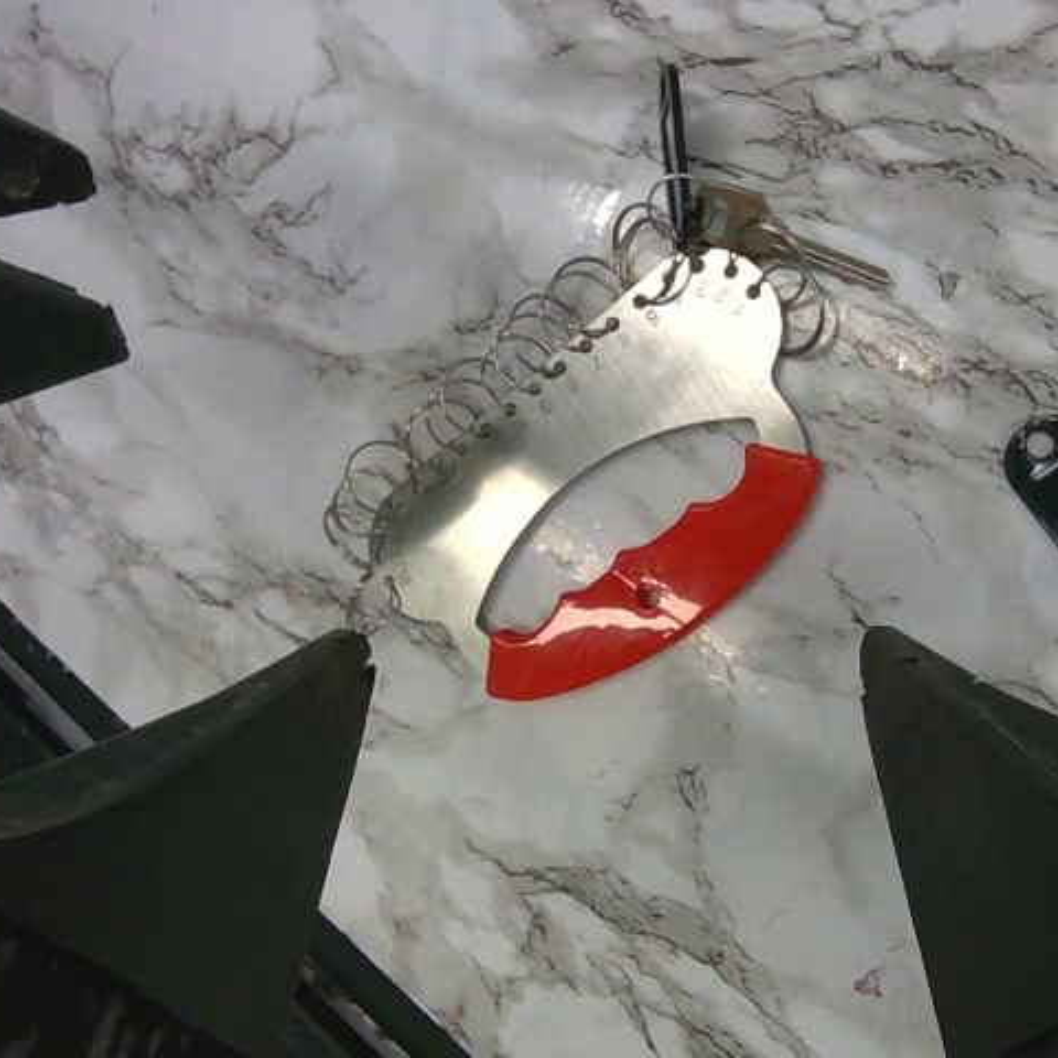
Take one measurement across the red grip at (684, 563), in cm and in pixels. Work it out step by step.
Actual size ≈ 11.5 cm
Endpoints: (501, 698), (818, 466)
Size in pixels = sqrt((818 - 501)^2 + (698 - 466)^2) = 393 px
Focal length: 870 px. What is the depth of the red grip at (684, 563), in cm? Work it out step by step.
Depth = focal length * actual size / size in pixels = 870 * 11.5 / 393 = 25.5 cm
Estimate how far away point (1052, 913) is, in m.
0.079
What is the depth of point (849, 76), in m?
0.221
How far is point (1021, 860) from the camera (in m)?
0.086
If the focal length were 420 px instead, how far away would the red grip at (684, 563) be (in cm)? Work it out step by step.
Depth = focal length * actual size / size in pixels = 420 * 11.5 / 393 = 12.3 cm
